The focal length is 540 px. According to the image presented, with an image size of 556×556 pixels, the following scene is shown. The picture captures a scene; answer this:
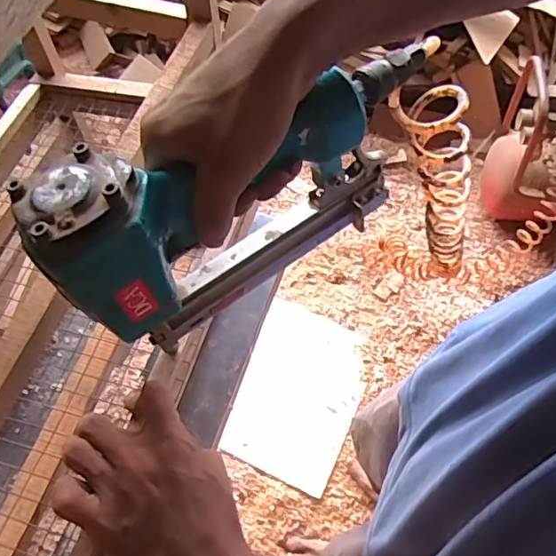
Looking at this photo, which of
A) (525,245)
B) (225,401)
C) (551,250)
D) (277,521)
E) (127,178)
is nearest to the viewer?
(127,178)

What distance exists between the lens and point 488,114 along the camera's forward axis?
1735mm

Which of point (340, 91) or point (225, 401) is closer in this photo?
point (340, 91)

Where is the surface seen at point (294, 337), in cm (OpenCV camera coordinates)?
(4.2, 15.3, 138.5)

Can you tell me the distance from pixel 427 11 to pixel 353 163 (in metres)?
0.13

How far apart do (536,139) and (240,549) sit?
1295 mm

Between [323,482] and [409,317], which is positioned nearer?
[323,482]

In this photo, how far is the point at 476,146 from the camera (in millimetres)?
1741

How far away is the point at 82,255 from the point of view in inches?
10.13

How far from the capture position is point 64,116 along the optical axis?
22.66 inches

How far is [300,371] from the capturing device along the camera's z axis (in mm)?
1329

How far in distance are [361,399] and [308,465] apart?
0.20 metres

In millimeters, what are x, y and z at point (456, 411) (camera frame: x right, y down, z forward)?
(144, 108, 438)

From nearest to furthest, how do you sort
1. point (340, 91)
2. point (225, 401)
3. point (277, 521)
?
1. point (340, 91)
2. point (225, 401)
3. point (277, 521)

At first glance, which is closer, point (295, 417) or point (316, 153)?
point (316, 153)

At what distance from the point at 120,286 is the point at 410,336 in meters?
1.17

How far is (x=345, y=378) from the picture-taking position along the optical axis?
1.32m

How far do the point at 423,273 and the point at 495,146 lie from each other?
1.672ft

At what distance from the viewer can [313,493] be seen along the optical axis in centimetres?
119.0

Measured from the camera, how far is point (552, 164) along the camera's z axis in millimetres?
1307

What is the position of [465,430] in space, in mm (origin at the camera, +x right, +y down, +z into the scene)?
(136, 110, 392)

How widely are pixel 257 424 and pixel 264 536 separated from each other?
23.5cm

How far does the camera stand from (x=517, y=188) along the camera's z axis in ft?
4.65
